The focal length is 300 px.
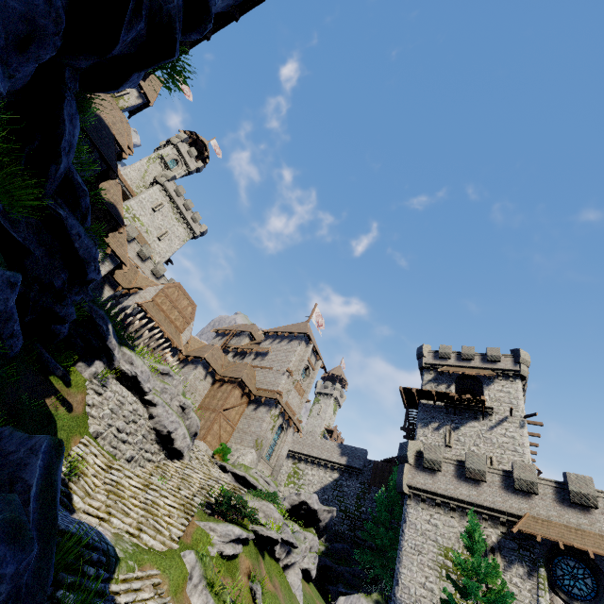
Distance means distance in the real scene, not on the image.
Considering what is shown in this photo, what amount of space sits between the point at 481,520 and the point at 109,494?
23.3 m

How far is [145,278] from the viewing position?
96.9ft

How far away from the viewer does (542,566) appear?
18.3 m

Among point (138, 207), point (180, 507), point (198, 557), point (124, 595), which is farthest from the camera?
point (138, 207)

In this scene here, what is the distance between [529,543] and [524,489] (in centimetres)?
302

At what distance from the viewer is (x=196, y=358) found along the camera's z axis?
30.9 metres

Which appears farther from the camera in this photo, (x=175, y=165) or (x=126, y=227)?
(x=175, y=165)

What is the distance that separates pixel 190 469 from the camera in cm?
1805

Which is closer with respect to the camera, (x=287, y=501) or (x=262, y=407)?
(x=287, y=501)

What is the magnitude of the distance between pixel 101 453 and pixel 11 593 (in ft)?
33.9

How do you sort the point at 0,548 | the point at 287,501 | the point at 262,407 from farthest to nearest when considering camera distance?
the point at 262,407 → the point at 287,501 → the point at 0,548

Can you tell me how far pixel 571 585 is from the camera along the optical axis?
17984 mm

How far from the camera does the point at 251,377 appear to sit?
33.2 meters

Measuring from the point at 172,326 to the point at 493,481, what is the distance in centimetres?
2846

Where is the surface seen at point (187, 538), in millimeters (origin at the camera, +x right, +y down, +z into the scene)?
(-4441, 9155, 11695)

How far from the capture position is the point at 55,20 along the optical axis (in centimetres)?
439

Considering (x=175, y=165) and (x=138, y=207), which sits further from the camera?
(x=175, y=165)

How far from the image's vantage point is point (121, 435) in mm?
15000

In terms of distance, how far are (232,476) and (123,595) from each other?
18343mm

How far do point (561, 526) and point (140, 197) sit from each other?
5766cm

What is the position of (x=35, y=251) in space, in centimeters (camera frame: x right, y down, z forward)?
(-679, -129, 769)

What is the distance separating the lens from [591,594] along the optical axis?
17.5 metres

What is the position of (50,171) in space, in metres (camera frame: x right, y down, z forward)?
(-5.76, -2.99, 6.91)
